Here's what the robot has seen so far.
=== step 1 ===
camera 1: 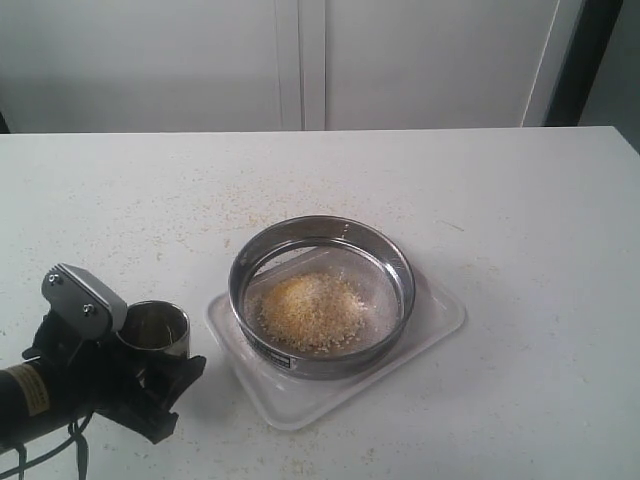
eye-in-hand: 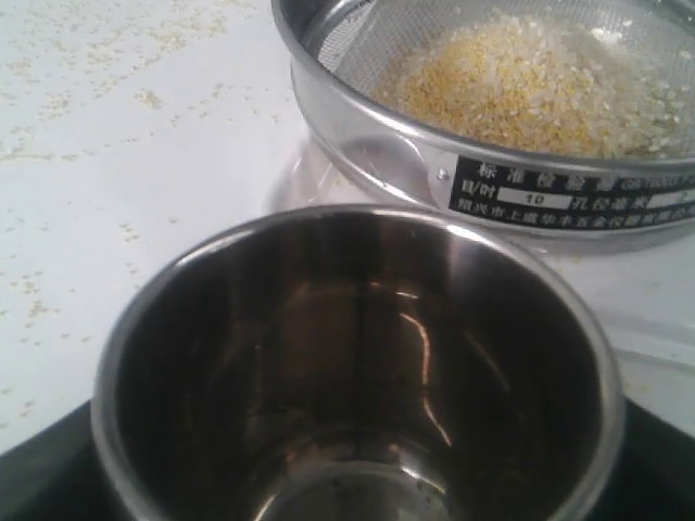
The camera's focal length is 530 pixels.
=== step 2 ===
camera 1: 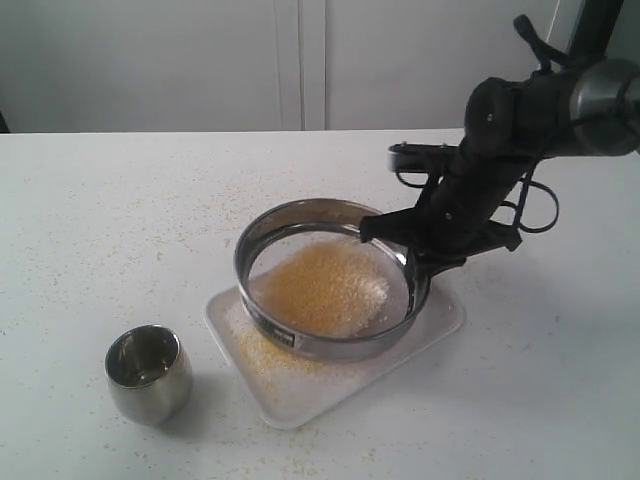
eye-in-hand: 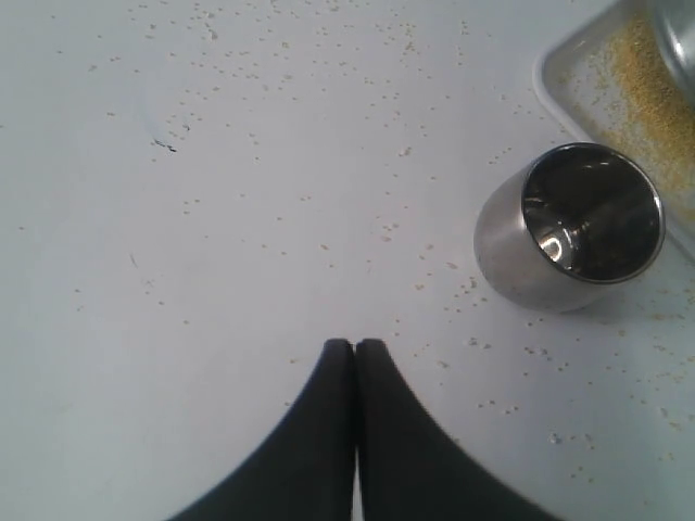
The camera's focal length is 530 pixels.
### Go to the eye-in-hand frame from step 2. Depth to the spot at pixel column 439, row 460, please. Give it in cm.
I'd say 7.2 centimeters.

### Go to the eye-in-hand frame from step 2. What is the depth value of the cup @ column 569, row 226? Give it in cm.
Approximately 30.7 centimeters.

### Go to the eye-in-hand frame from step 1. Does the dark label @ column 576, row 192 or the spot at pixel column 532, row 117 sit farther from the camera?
The spot at pixel column 532, row 117 is more distant.

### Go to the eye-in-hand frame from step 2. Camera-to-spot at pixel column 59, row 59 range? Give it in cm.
It's roughly 33.5 centimeters from the lens.

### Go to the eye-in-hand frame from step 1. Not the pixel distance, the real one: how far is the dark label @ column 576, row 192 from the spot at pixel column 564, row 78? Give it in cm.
About 6.7 centimeters, straight-line.

